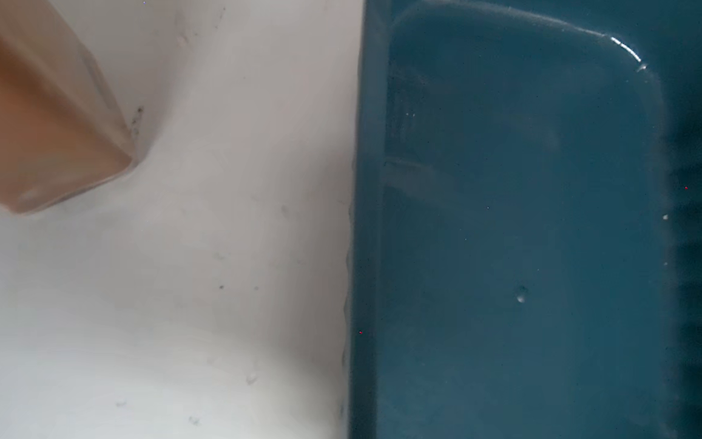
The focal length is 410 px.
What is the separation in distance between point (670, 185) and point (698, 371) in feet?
0.239

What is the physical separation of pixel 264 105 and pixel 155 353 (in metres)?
0.089

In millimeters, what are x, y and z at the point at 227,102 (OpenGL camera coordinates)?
(-44, 39, -150)

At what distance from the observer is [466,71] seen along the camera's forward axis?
6.52 inches

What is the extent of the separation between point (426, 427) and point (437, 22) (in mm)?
147

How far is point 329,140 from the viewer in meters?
0.155

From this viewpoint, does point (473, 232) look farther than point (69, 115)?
Yes

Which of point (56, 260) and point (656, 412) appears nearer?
point (56, 260)

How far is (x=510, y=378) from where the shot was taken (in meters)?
0.153

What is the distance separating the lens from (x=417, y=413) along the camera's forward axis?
0.146 m

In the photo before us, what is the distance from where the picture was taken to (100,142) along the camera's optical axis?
0.366ft

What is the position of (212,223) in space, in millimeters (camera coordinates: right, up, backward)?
(-48, -1, -144)

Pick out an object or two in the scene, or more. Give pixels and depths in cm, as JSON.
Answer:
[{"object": "shallow teal-blue plastic storage box", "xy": [605, 258], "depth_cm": 16.6}]

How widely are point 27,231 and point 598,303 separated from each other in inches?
8.22

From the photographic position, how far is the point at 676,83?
17.5 cm

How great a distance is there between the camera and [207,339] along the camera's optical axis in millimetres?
139

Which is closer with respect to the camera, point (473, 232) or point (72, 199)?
point (72, 199)

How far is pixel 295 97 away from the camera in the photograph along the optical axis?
0.508ft
